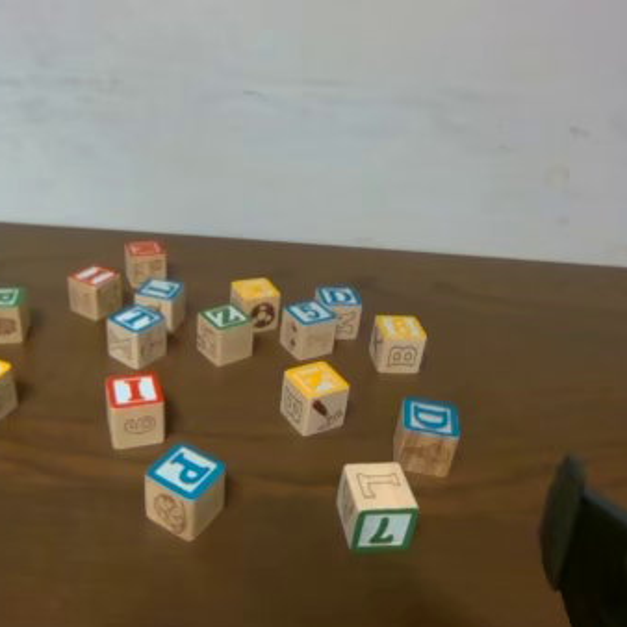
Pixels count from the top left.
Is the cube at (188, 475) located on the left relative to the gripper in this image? Yes
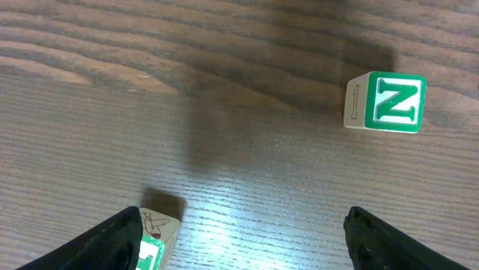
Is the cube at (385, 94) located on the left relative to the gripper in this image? No
